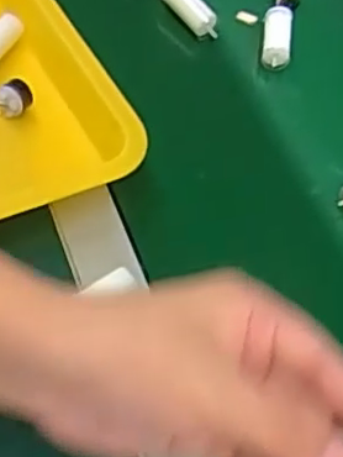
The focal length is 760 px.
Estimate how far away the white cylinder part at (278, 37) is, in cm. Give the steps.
Edges: (280, 5), (274, 70)
Physical size ~ 5.0 cm
Size in pixels = sqrt((280 - 274)**2 + (70 - 5)**2) = 65 px
Distance from the camera = focal length * physical size / size in pixels = 760 * 5.0 / 65 = 58.5 cm
